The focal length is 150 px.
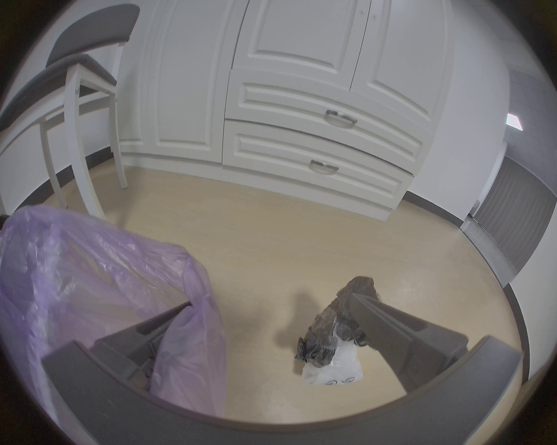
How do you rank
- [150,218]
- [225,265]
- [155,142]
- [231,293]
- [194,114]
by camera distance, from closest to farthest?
[231,293]
[225,265]
[150,218]
[194,114]
[155,142]

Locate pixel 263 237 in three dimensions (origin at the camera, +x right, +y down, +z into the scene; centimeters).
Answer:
(-4.1, 4.1, 41.7)

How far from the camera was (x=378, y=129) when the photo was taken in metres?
0.415

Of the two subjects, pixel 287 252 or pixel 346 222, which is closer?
pixel 287 252

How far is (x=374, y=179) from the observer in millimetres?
529

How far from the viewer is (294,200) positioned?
2.033 feet

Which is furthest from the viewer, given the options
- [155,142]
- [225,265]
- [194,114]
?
[155,142]

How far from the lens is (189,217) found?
41.3 cm

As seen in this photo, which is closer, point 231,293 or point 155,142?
point 231,293

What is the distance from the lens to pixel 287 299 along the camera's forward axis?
28.7 centimetres

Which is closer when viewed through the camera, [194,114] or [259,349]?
[259,349]

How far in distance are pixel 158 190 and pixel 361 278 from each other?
68.5 cm

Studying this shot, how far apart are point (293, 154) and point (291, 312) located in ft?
1.636

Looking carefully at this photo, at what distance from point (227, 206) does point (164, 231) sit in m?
0.219

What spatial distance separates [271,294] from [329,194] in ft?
1.553

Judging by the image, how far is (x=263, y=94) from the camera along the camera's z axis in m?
0.399

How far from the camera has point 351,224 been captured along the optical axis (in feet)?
1.857

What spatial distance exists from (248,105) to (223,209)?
0.368 metres

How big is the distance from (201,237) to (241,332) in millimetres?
253

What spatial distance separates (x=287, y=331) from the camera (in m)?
0.236

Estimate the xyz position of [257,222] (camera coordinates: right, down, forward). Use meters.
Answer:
(-0.065, -0.001, 0.462)

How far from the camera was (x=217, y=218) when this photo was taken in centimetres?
44.0

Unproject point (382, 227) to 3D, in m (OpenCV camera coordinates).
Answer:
(0.482, 0.021, 0.610)
